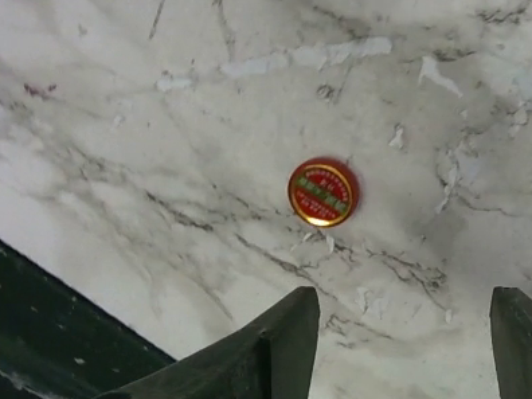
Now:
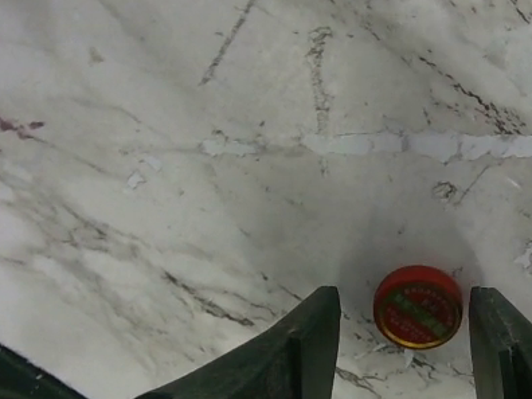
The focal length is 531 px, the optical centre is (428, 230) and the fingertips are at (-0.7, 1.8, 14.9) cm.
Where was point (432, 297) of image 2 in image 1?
[327, 176]
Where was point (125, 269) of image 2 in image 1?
[120, 194]
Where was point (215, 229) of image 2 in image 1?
[175, 150]
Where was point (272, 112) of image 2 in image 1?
[197, 51]
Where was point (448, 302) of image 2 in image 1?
[340, 180]
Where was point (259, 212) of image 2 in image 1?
[202, 132]
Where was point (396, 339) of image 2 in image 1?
[311, 220]
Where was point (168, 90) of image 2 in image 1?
[130, 47]
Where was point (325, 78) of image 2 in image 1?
[228, 19]
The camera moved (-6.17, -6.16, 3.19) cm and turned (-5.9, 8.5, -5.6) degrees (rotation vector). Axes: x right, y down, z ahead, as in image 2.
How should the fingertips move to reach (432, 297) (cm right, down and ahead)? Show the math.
Same point in image 1: (327, 176)
Lens distortion: small
Corrected for the turn = (327, 176) rotated by (5.9, -8.5, 5.6) degrees = (249, 102)
Disparity in y = 102 - 297 = -195 px
Pixels from centre = 102 - 230 = -128 px
Depth = (focal length * move down - pixels from centre * move ahead) / disparity = (531 * (-6.16) - (-128) * 3.19) / (-195) = (-3270.96 - (-408.32)) / (-195) = -2862.64 / (-195) = 14.7 cm
Right of the camera = (x - centre x) * depth / focal length = (432 - 428) * 14.7 / 531 = 0.1 cm
Down from the camera = (y - centre y) * depth / focal length = (297 - 230) * 14.7 / 531 = 1.9 cm
Offset = (right, down, depth) - fingertips = (0.1, 1.9, 14.7) - (-0.7, 1.8, 14.9) = (0.8, 0.1, -0.2) cm
Between the fingers? yes
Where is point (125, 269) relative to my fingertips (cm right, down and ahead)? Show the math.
Same point in image 1: (120, 194)
Lens distortion: small
Corrected for the turn = (120, 194) rotated by (5.9, -8.5, 5.6) degrees = (6, 94)
Disparity in y = 94 - 269 = -175 px
Pixels from centre = 94 - 230 = -136 px
Depth = (focal length * move down - pixels from centre * move ahead) / disparity = (531 * (-6.16) - (-136) * 3.19) / (-175) = (-3270.96 - (-433.84)) / (-175) = -2837.12 / (-175) = 16.2 cm
Right of the camera = (x - centre x) * depth / focal length = (125 - 428) * 16.2 / 531 = -9.2 cm
Down from the camera = (y - centre y) * depth / focal length = (269 - 230) * 16.2 / 531 = 1.2 cm
Offset = (right, down, depth) - fingertips = (-9.2, 1.2, 16.2) - (-0.7, 1.8, 14.9) = (-8.5, -0.6, 1.3) cm
Between the fingers? no
